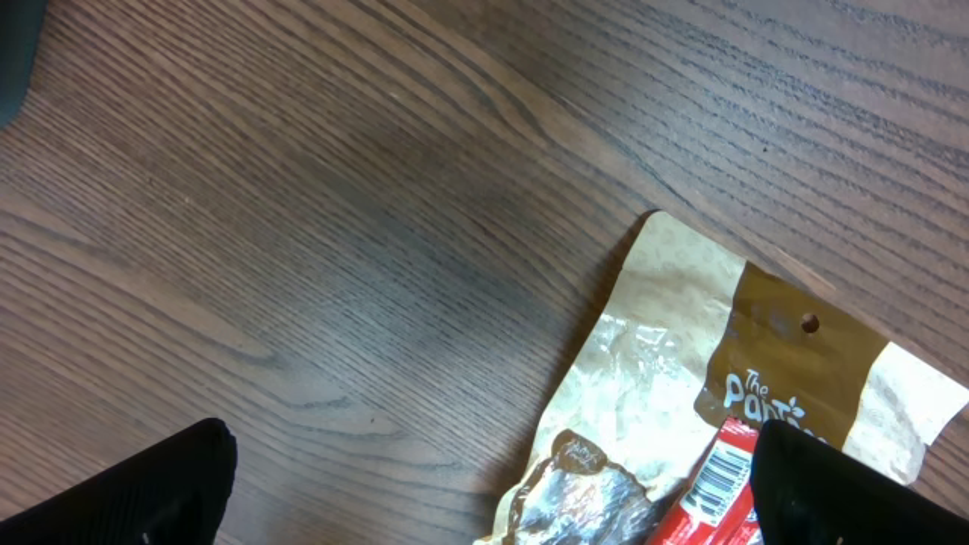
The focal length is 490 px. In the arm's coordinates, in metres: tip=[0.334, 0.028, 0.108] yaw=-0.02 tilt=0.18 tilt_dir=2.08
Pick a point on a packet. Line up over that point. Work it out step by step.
Packet: pixel (715, 345)
Where the gripper would land: (510, 274)
Offset right in the image ≈ 0.078 m
Offset up in the image ≈ -0.020 m
Image right, in the arm's axes = (cos(yaw), sin(yaw)) = (cos(-0.02), sin(-0.02)) = (1.000, -0.020)
Image up, in the arm's axes = (-sin(yaw), cos(yaw)) = (0.020, 1.000)
Move = offset right * image right + offset up * image up = 0.078 * (1.000, -0.020) + (-0.020) * (0.020, 1.000) = (0.078, -0.022) m
Target = tip + move = (0.334, 0.028) + (0.078, -0.022) = (0.412, 0.006) m
Distance to move = sqrt(0.078^2 + (-0.022)^2) = 0.081 m
Lined up already (within 0.02 m)? 0.081 >= 0.02, so no
